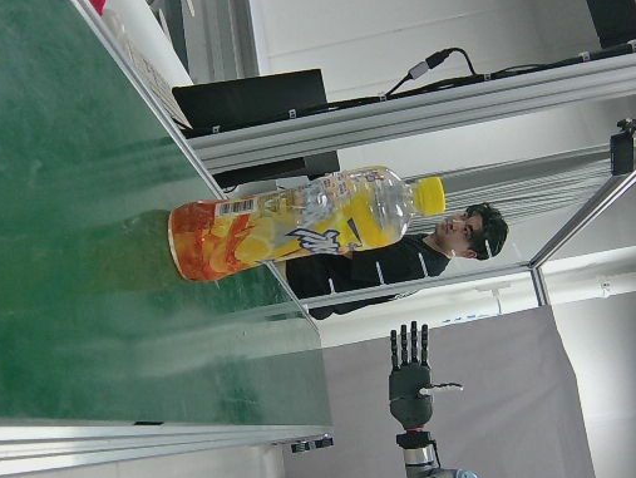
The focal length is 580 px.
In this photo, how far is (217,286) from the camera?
1.883 ft

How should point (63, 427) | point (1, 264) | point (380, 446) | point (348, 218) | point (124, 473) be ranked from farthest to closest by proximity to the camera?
point (380, 446) → point (124, 473) → point (348, 218) → point (63, 427) → point (1, 264)

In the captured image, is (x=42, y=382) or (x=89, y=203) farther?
(x=89, y=203)

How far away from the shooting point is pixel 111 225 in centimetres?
34.4

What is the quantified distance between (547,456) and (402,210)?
1560mm

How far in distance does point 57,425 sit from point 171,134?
0.32 metres

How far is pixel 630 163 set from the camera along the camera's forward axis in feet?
3.11

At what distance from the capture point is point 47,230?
27.2 centimetres

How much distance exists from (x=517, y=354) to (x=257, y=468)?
2.925 ft

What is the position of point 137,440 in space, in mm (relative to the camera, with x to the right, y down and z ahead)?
(-105, 117, 332)

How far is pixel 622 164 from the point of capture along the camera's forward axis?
95.3cm

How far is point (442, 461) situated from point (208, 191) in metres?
1.44

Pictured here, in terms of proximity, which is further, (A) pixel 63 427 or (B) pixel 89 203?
(B) pixel 89 203

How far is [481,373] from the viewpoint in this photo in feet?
5.95

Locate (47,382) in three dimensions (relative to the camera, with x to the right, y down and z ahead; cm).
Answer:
(-11.7, 6.2, 24.8)

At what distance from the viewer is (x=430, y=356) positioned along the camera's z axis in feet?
6.08

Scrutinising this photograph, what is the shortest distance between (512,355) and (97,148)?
1.70 meters

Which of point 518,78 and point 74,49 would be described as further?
point 518,78

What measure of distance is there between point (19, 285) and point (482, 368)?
1.75 meters

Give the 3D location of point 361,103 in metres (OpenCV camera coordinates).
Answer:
(0.061, -0.187, 0.807)

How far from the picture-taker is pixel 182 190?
0.52 m

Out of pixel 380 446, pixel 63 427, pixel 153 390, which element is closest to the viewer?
pixel 63 427

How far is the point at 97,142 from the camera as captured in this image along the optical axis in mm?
346
